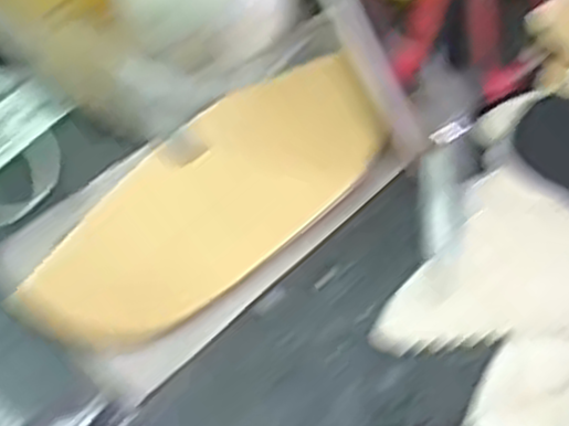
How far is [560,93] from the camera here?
402mm

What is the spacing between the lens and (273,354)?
0.34 metres

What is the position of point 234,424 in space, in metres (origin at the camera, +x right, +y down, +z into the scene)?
(-0.019, 0.081, 0.329)

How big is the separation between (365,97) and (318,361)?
111mm

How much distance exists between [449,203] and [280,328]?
3.56 inches

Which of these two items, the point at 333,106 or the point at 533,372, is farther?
the point at 333,106

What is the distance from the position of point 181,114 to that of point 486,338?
0.16 meters

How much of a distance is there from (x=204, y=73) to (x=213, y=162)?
0.04 m

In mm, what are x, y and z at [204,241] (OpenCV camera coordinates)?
(-32, 12, 357)

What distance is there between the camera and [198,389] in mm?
337

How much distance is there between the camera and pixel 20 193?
395mm

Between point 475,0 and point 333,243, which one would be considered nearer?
point 333,243

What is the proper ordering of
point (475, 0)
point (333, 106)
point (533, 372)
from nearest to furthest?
point (533, 372) < point (333, 106) < point (475, 0)

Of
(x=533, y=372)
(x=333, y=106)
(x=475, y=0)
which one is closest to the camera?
(x=533, y=372)

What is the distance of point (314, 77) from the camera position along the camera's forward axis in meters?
0.36

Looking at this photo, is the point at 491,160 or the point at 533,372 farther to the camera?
the point at 491,160

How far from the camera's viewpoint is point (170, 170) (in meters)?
0.36

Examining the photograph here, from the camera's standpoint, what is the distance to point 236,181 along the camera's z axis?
0.36 metres

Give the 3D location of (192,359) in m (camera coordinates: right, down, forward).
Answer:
(-0.036, 0.058, 0.344)

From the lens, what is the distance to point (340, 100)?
1.194 ft

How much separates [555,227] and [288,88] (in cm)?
12.5

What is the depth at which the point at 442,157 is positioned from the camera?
14.84 inches

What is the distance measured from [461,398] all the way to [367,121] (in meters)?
0.12
